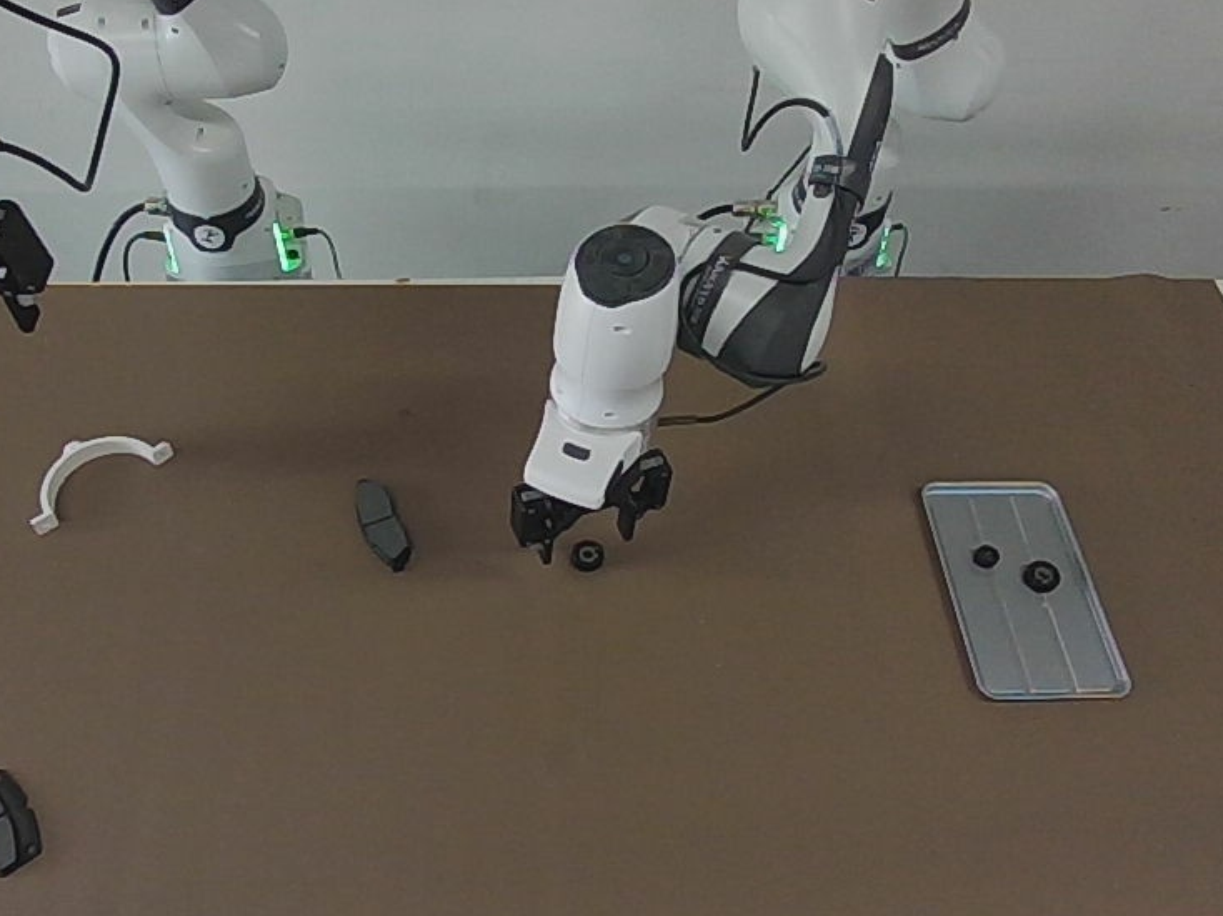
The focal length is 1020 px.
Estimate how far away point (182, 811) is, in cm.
86.3
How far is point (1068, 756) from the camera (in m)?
0.906
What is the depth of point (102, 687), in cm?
92.6
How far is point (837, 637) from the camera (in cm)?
97.2
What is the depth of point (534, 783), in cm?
88.3
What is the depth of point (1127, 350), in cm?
119.6
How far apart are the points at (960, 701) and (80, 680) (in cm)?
80.2
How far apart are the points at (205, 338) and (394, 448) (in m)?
0.278
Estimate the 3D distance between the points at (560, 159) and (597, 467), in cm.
123.5
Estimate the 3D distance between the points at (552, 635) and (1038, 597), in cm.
47.6
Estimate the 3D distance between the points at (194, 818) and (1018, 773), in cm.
71.2
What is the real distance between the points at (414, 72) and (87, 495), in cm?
98.6
